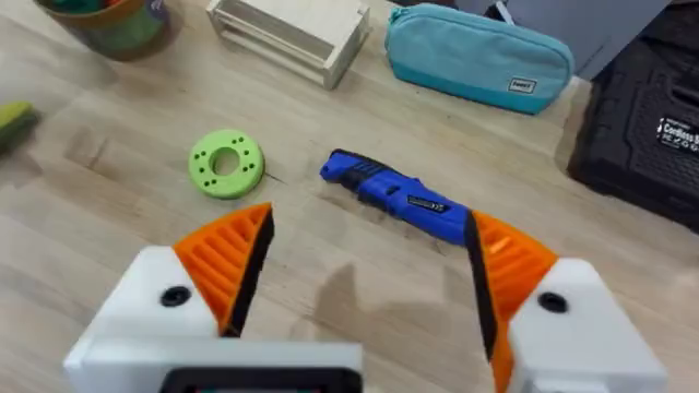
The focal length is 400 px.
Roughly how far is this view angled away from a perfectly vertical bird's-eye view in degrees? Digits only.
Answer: 15
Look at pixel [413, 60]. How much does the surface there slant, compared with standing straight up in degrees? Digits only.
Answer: 24
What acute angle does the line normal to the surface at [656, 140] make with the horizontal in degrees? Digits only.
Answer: 89
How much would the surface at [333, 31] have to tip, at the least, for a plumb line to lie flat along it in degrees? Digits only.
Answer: 89
